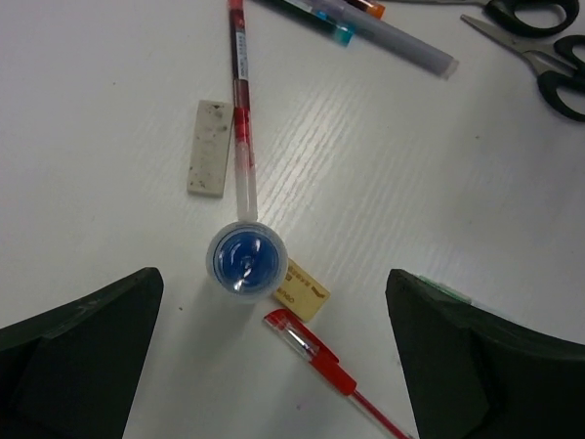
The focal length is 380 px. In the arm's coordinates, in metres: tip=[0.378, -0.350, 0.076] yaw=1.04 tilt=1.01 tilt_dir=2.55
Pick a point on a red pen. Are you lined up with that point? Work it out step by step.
Red pen: pixel (282, 321)
Going straight down, the gripper lands at: (270, 278)
Gap right in the image ≈ 0.010 m
Gap up in the image ≈ -0.023 m
Image right, in the arm's axes = (cos(yaw), sin(yaw)) = (cos(1.04), sin(1.04)) = (0.506, 0.862)
Image up, in the arm's axes = (-sin(yaw), cos(yaw)) = (-0.862, 0.506)
Move = gap right · image right + gap up · image up = 0.010 · (0.506, 0.862) + (-0.023) · (-0.862, 0.506) = (0.025, -0.003) m
Target = tip + move = (0.378, -0.350) + (0.025, -0.003) = (0.403, -0.353) m
Length of the move = √(0.025² + (-0.003)²) = 0.025 m
Lined up (within 0.02 m)? 0.025 ≥ 0.02, so no
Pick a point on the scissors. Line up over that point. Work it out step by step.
Scissors: pixel (559, 54)
Going straight down, the gripper lands at: (270, 278)
Gap right in the image ≈ 0.198 m
Gap up in the image ≈ 0.151 m
Image right, in the arm's axes = (cos(yaw), sin(yaw)) = (cos(1.04), sin(1.04)) = (0.506, 0.862)
Image up, in the arm's axes = (-sin(yaw), cos(yaw)) = (-0.862, 0.506)
Move = gap right · image right + gap up · image up = 0.198 · (0.506, 0.862) + 0.151 · (-0.862, 0.506) = (-0.030, 0.247) m
Target = tip + move = (0.378, -0.350) + (-0.030, 0.247) = (0.348, -0.103) m
Length of the move = √((-0.030)² + 0.247²) = 0.249 m
Lined up before the move (within 0.02 m)? 0.249 ≥ 0.02, so no
